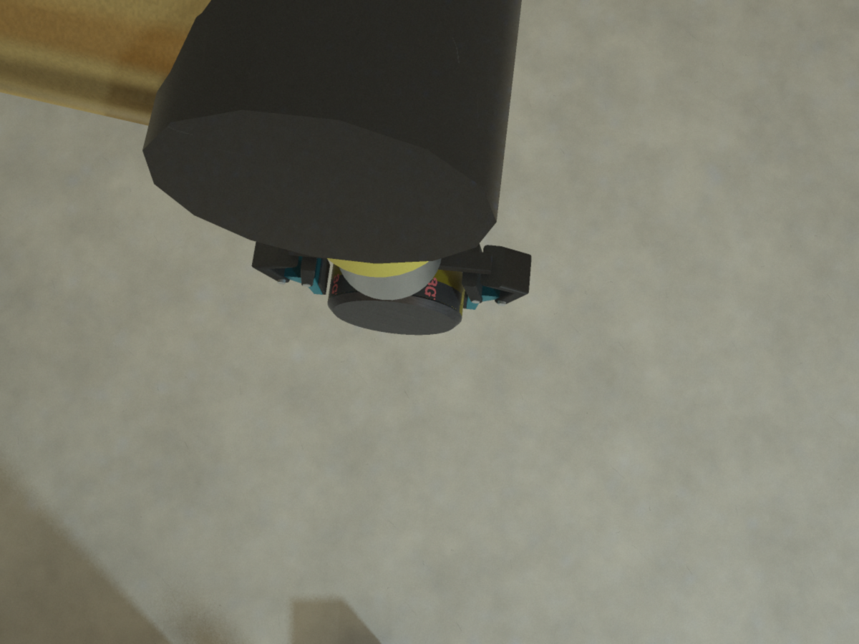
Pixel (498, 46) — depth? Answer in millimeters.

212

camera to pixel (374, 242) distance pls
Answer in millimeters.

252

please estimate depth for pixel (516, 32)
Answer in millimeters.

236

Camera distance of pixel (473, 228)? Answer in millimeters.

230

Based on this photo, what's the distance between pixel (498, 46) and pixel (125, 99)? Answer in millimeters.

104

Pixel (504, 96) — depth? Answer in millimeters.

223

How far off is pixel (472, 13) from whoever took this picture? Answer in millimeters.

204

